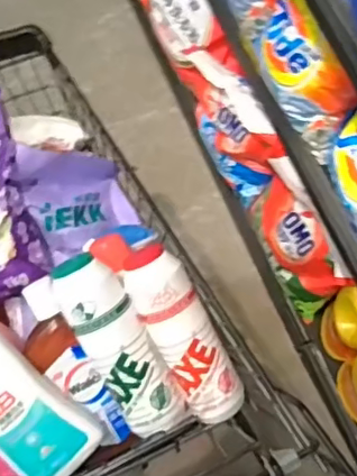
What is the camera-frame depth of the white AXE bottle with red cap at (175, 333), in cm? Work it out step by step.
Opposite edges: (139, 250), (228, 419)
Actual size parallel to the image plane ≈ 21.5 cm
Apparent size = sqrt((228 - 139)^2 + (419 - 250)^2) = 191 px
Focal length ≈ 640 px
Depth = focal length * actual size / apparent size = 640 * 21.5 / 191 = 72.0 cm
